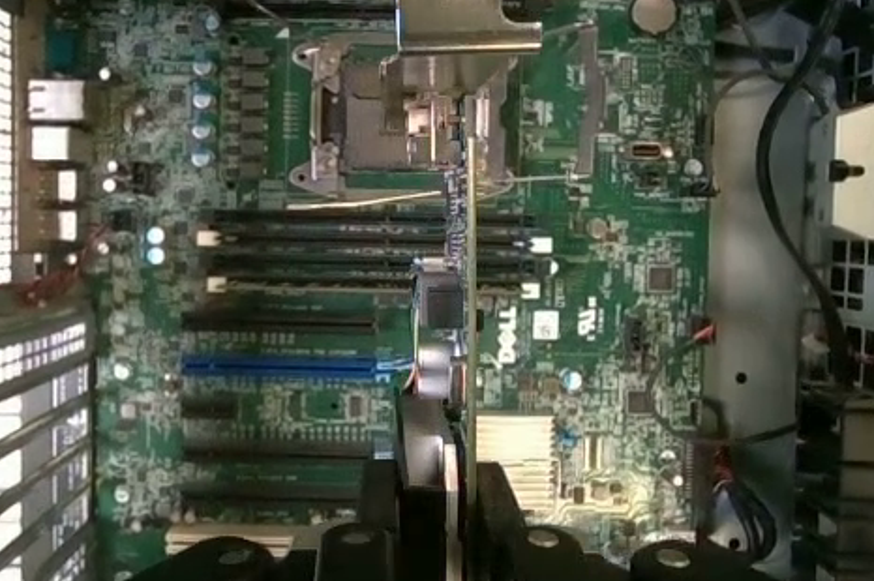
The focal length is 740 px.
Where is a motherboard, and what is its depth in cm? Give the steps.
Location: (263, 193)
Opposite edges: (81, 252), (705, 235)
Span in the image = √((705 - 81)² + (252 - 235)²) = 624 px
Real span ≈ 28.7 cm
Distance from the camera = focal length · real span / span in the image = 740 · 28.7 / 624 = 34.0 cm
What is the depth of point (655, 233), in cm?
33.9
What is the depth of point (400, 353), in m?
0.342
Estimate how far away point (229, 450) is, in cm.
34.4
